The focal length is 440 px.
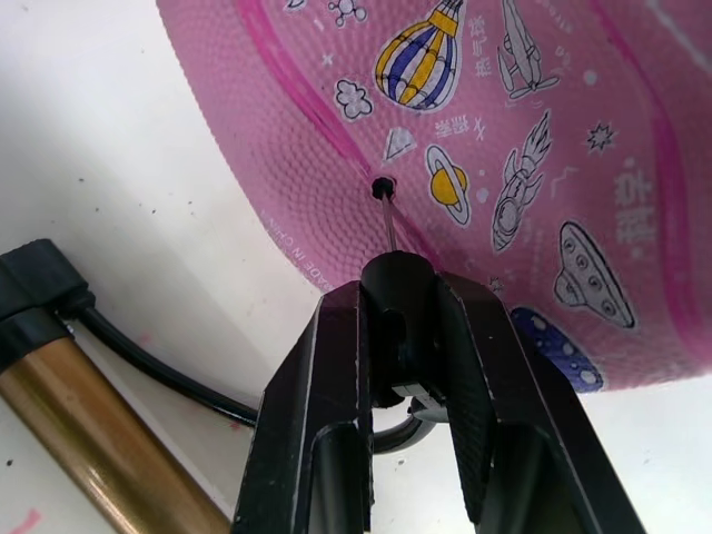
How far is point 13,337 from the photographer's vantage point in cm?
14.7

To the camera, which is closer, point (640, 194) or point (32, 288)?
point (640, 194)

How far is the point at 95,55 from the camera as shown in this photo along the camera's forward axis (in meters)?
0.186

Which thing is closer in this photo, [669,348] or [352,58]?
[669,348]

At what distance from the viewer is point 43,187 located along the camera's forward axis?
183 mm

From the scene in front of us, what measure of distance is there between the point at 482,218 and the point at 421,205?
0.017 meters

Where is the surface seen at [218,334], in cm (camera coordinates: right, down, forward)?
(-5.8, 3.1, 18.5)

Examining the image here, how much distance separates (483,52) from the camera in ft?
0.303

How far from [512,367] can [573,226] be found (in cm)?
3.1

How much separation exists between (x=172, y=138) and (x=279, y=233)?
97 mm

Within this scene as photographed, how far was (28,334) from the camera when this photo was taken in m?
0.149

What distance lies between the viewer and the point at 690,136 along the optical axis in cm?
5.9

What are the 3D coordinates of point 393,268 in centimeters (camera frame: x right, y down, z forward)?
(0.8, 0.2, 9.6)

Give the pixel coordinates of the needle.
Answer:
[386, 217]

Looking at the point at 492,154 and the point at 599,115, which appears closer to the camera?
the point at 599,115

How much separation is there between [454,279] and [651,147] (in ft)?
0.137

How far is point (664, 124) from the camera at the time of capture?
61 millimetres

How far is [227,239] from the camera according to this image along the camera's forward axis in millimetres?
187
